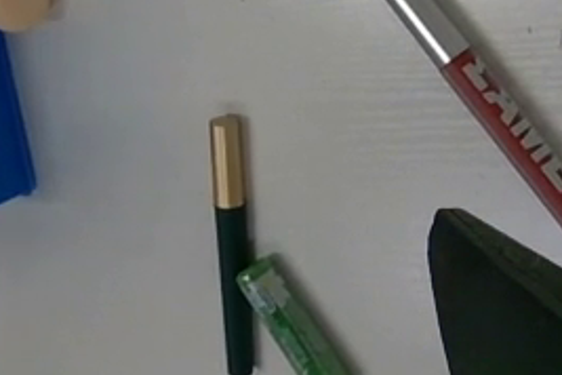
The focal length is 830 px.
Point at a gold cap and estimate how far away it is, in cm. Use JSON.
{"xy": [226, 131], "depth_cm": 35.9}
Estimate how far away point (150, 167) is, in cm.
41.0
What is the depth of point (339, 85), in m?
0.323
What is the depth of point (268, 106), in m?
0.350
